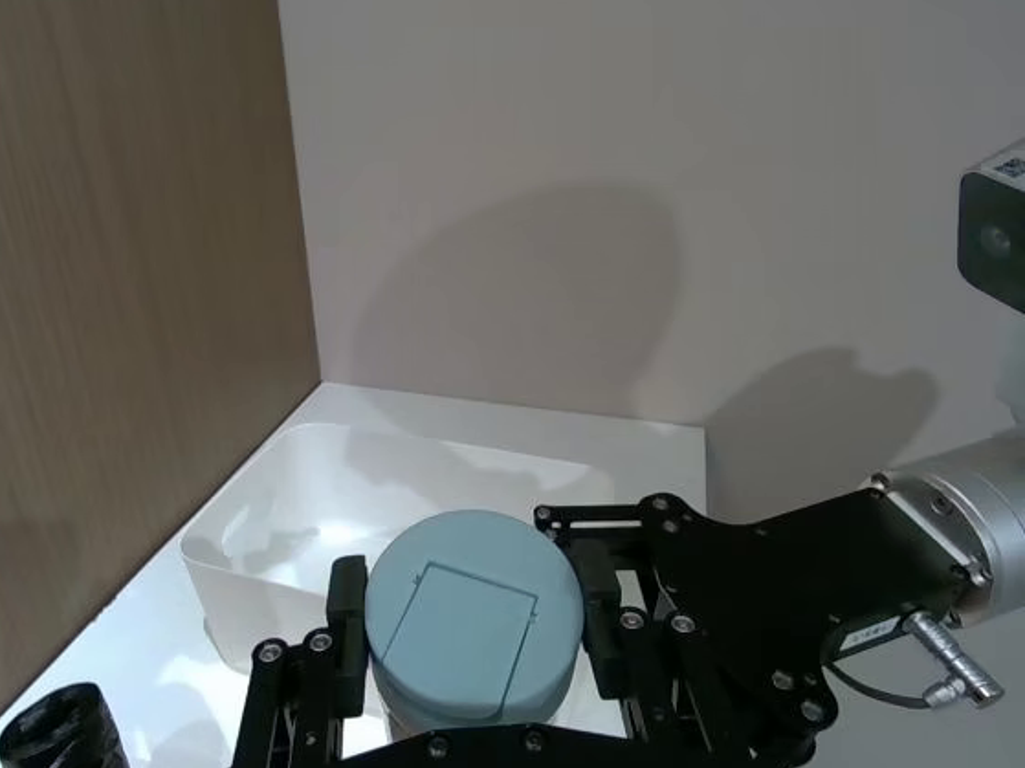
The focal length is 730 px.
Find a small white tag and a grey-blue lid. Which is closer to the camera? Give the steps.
Small white tag: at (864, 635), depth ≈ 22.7 cm
Grey-blue lid: at (472, 598), depth ≈ 16.7 cm
Comparison: 16.7 < 22.7
Closer: grey-blue lid
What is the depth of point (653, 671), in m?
0.150
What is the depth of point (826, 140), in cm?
69.8
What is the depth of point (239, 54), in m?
0.739
